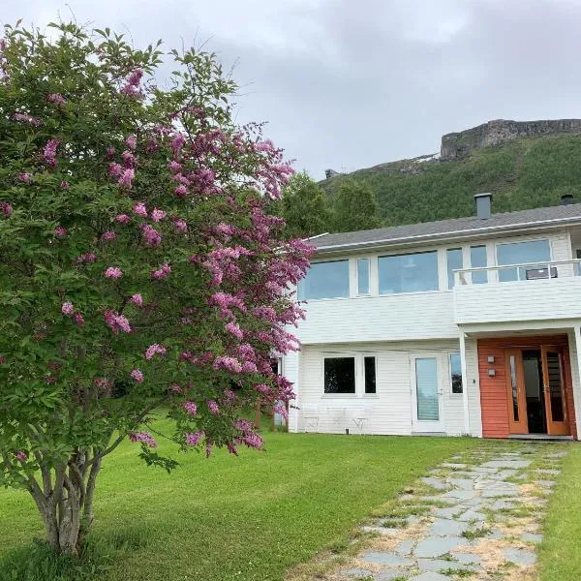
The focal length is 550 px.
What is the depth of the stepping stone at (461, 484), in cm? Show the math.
Endpoints: (448, 482), (475, 482)
Real size ≈ 36.2 cm
Size in the image = 475 − 448 = 27 px
Distance from the camera = focal length × real size ÷ size in the image = 550 × 36.2 ÷ 27 = 737.4 cm
